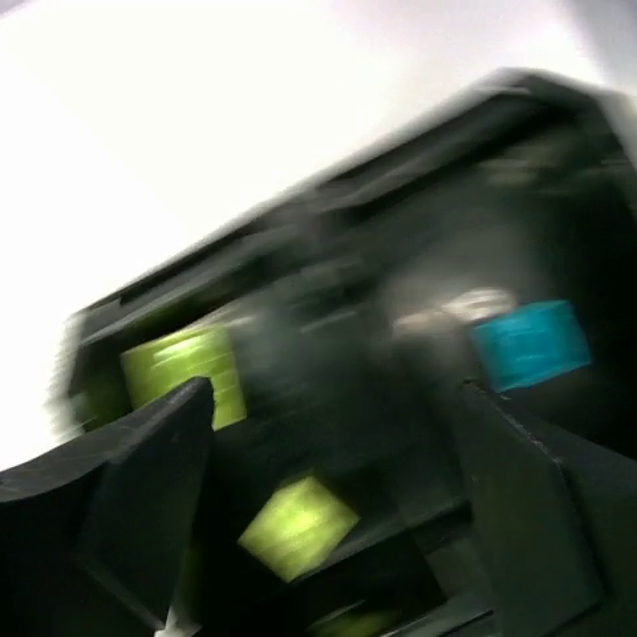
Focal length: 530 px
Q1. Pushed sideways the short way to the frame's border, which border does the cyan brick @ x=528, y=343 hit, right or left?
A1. Right

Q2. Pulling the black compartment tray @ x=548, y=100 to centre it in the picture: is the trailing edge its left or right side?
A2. Right

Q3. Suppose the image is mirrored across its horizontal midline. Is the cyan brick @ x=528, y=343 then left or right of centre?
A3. Right

